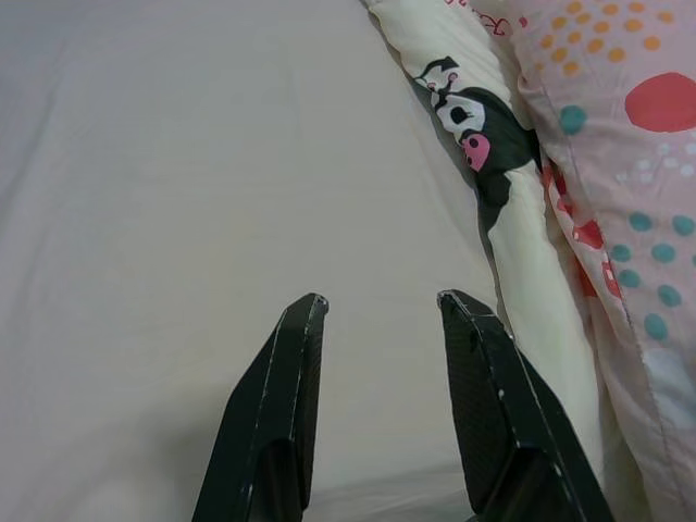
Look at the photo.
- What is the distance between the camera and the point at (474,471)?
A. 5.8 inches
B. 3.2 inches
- B. 3.2 inches
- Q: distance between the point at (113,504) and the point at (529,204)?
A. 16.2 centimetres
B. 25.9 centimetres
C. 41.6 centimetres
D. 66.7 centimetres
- C. 41.6 centimetres
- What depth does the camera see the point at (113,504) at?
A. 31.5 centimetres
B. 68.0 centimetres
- A. 31.5 centimetres
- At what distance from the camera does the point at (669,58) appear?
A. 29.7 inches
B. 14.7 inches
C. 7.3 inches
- B. 14.7 inches
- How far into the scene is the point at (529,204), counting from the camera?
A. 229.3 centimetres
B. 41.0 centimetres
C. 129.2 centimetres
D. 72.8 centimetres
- B. 41.0 centimetres
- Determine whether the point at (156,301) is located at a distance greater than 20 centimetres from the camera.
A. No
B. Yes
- B. Yes
